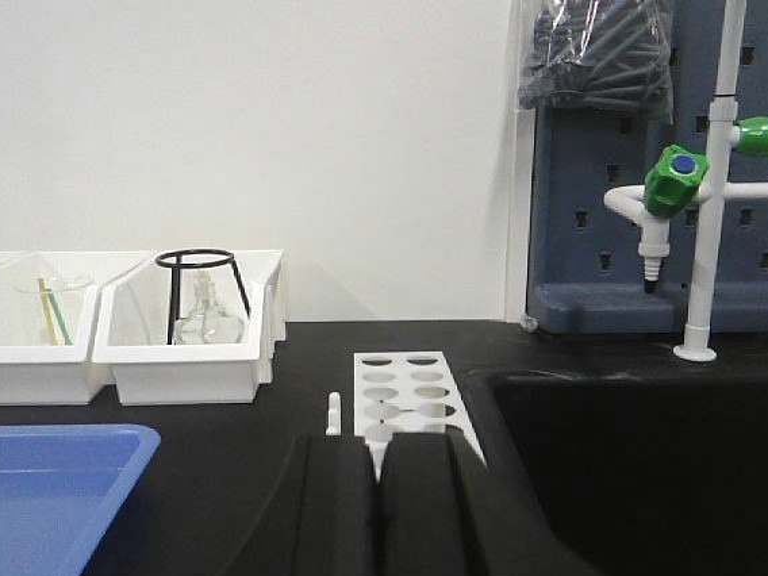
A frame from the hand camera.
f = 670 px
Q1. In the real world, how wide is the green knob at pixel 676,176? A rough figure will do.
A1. 4 cm

